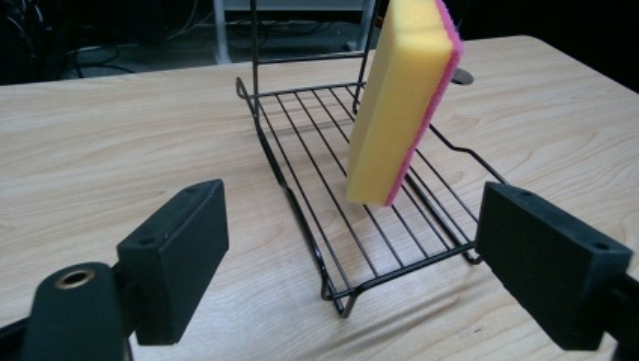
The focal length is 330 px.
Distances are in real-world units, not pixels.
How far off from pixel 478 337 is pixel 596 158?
0.27m

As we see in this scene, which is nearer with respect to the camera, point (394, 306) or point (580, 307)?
point (580, 307)

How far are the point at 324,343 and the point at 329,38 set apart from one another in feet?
6.45

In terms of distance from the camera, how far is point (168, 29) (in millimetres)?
1633

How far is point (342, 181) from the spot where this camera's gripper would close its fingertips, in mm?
165

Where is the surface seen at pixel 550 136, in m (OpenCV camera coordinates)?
(0.259, -0.050, 0.364)

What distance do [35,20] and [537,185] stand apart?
5.540 ft

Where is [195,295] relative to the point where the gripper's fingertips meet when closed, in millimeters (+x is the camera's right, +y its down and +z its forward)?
(-38, 19, -39)

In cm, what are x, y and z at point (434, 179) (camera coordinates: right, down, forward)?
(10.3, -0.1, 29.3)

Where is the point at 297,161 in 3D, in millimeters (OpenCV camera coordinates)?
(-19, -17, 287)

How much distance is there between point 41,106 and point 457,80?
17.93 inches

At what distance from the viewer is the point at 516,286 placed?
0.08 metres

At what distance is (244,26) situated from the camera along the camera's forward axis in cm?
187.3

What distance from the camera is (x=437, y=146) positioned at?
1.066 feet

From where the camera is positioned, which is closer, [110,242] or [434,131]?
[110,242]

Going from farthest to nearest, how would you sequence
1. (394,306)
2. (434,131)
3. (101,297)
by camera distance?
1. (434,131)
2. (394,306)
3. (101,297)

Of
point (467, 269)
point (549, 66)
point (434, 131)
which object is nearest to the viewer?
point (467, 269)

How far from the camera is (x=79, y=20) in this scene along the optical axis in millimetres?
1503

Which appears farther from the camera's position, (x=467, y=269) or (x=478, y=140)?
(x=478, y=140)

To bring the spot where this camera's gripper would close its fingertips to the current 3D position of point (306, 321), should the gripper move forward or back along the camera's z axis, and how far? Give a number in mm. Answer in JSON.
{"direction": "forward", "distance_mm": 84}

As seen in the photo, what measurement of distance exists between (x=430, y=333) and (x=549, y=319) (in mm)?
148

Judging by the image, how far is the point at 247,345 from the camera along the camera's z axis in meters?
0.18

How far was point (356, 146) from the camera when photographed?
0.685 feet

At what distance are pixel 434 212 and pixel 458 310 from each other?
0.255 ft

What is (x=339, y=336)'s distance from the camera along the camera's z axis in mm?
193

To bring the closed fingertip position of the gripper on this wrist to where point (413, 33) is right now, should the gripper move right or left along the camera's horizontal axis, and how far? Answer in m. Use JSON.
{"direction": "right", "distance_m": 0.032}

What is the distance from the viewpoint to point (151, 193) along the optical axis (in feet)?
0.81
